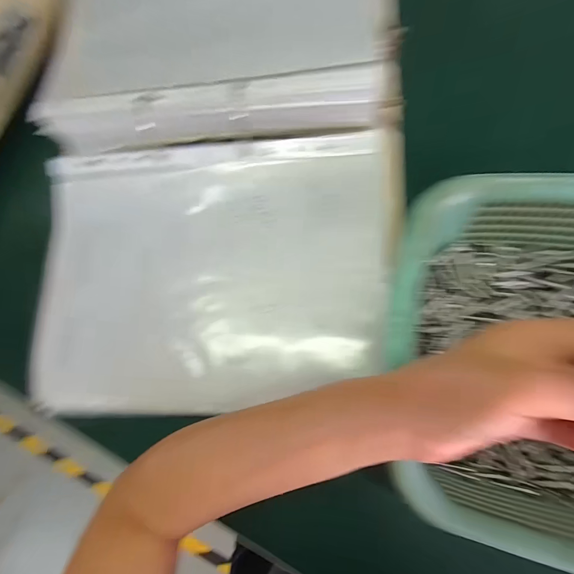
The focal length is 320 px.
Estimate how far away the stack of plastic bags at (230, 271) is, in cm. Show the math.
Edges: (45, 266), (390, 266)
Physical span ~ 30.3 cm
Span in pixels = 390 - 45 = 345 px
Distance = focal length * physical span / span in pixels = 320 * 30.3 / 345 = 28.1 cm
